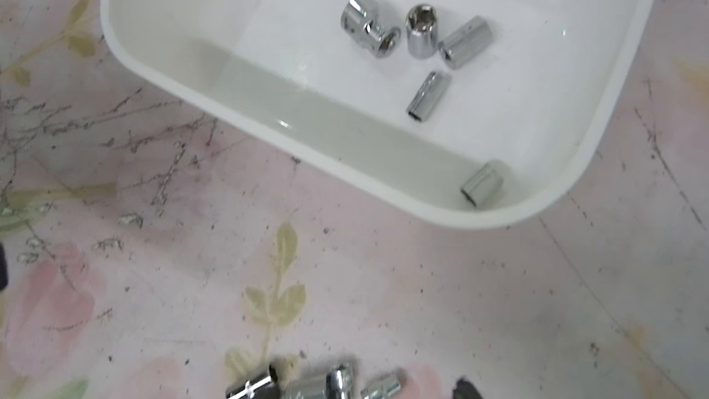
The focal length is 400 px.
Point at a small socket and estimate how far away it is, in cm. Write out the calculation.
Pixel: (428, 97)
Endpoints: (414, 119), (443, 73)
Apparent span = √((443 - 414)² + (119 - 73)²) = 54 px
Actual span ≈ 3.0 cm
Distance = focal length · actual span / apparent span = 400 · 3.0 / 54 = 22.2 cm
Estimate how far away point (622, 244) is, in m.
0.200
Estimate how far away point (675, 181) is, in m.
0.202
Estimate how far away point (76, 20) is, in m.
0.299
